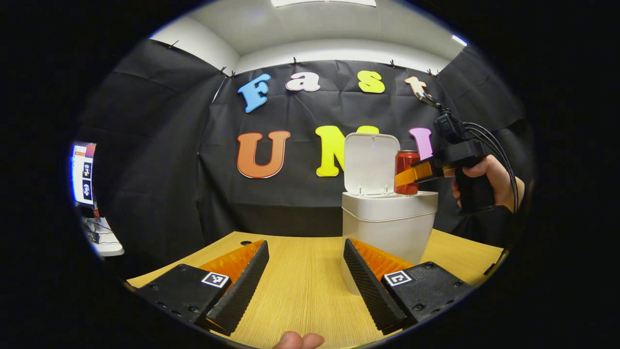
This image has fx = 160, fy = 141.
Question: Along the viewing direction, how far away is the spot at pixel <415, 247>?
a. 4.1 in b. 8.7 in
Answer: b

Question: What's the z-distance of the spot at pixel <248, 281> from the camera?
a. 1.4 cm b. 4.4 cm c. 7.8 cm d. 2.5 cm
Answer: c

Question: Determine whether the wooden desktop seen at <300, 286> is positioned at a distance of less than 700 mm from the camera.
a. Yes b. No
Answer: a

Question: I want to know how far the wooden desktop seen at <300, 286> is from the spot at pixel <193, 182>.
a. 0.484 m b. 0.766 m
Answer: b

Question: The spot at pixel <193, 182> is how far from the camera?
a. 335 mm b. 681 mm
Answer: b

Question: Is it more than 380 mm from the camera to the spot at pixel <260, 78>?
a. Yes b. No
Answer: a

